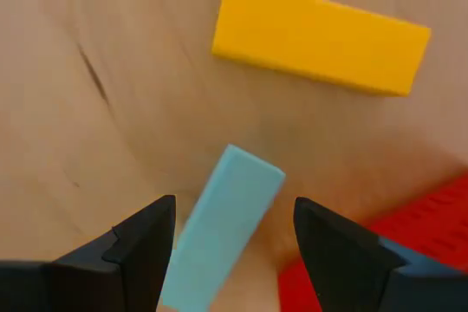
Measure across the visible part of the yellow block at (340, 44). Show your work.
Physical span ≈ 9.5 cm
Edge pixels: (218, 16), (420, 63)
Span in the image = √((420 - 218)² + (63 - 16)²) = 207 px
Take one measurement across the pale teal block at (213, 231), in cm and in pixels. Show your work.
Physical span ≈ 3.4 cm
Edge pixels: (189, 219), (244, 248)
Span in the image = √((244 - 189)² + (248 - 219)²) = 62 px
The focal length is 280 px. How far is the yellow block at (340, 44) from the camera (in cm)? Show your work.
Depth = focal length × physical span / span in the image = 280 × 9.5 / 207 = 12.9 cm
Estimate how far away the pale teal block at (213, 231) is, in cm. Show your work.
Depth = focal length × physical span / span in the image = 280 × 3.4 / 62 = 15.4 cm
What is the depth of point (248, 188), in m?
0.144
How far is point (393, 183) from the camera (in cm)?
16.5
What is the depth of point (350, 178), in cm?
16.3
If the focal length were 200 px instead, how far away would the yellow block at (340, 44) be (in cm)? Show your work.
Depth = focal length × physical span / span in the image = 200 × 9.5 / 207 = 9.2 cm
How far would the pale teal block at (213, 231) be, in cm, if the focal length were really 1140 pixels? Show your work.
Depth = focal length × physical span / span in the image = 1140 × 3.4 / 62 = 62.5 cm
